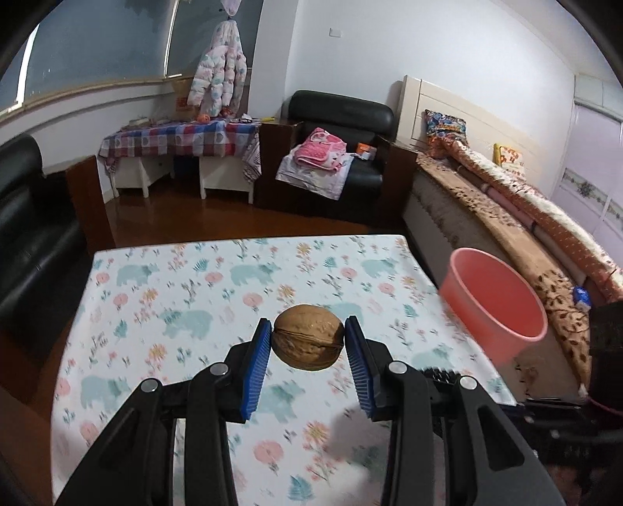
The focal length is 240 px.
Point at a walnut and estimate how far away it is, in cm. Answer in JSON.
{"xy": [308, 336], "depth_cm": 11.2}
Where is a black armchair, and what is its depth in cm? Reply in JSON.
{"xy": [343, 116], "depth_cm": 150.4}
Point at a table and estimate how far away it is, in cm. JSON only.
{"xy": [163, 295], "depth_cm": 25.0}
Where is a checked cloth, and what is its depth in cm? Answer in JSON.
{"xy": [175, 138], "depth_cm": 118.9}
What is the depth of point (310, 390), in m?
0.197
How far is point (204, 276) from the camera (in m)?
0.286
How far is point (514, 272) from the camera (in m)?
0.347
